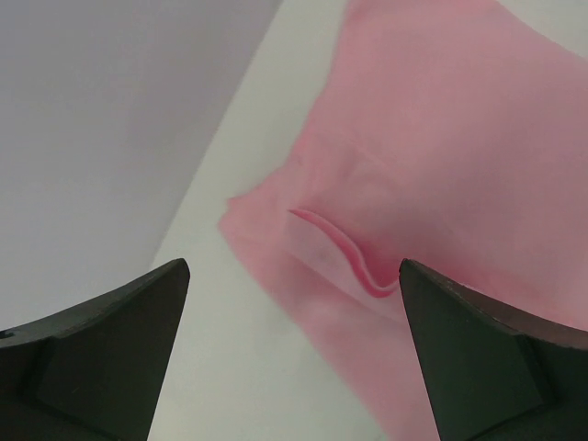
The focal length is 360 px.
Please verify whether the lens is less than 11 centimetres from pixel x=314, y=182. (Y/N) N
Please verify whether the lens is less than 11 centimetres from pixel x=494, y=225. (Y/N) N
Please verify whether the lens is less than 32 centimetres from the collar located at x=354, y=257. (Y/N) Y
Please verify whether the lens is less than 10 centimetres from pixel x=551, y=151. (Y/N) N
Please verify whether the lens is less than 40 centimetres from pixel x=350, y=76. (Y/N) Y
